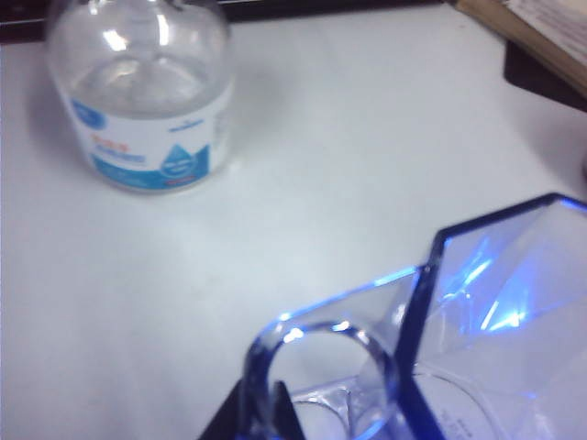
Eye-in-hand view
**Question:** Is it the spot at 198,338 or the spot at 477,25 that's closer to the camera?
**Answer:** spot at 198,338

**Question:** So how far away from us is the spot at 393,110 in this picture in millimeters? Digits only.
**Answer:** 312

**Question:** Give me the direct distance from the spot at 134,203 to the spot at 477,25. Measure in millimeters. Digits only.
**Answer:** 344

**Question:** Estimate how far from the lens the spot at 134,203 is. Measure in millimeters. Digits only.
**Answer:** 236

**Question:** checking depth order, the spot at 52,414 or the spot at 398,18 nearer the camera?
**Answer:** spot at 52,414

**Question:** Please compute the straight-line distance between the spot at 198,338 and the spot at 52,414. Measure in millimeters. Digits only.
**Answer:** 68

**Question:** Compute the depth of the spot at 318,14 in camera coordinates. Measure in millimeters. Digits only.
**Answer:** 352

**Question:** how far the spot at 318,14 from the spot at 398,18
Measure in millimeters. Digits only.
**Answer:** 73

